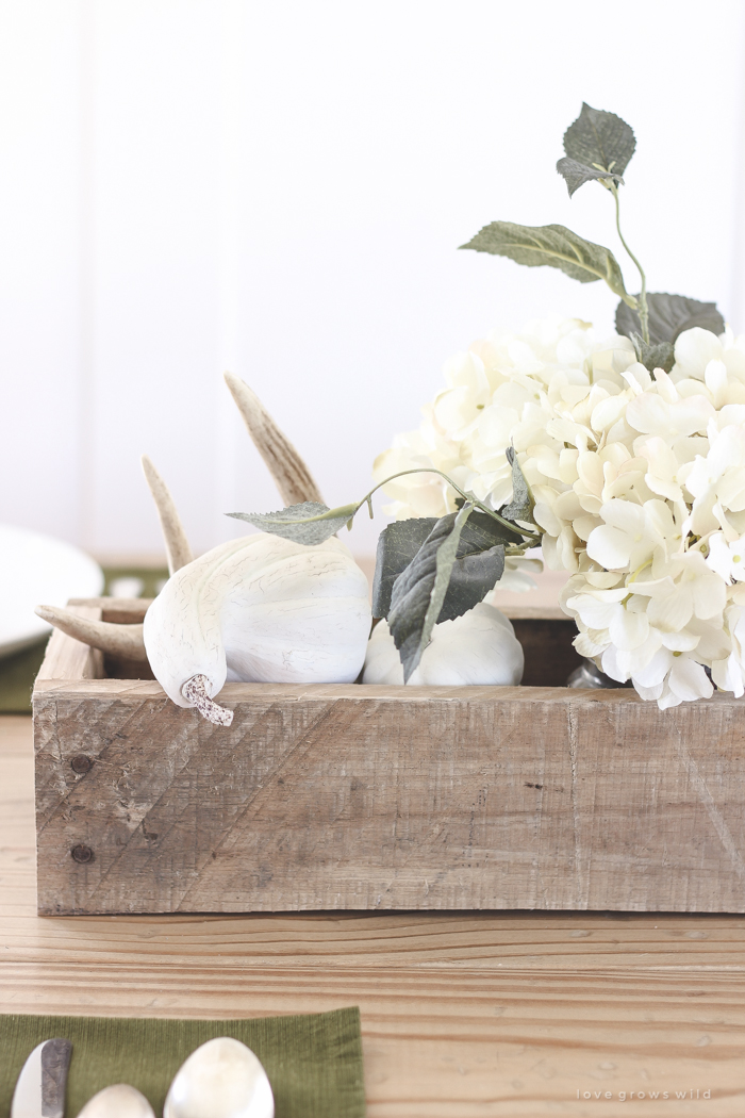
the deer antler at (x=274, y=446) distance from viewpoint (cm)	92.1
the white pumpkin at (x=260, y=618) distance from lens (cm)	81.4
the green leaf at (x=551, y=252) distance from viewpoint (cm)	87.5
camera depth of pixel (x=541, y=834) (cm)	82.8
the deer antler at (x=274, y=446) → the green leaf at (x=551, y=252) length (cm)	20.6
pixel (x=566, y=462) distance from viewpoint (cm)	79.5
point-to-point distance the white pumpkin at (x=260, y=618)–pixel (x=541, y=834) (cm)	19.9
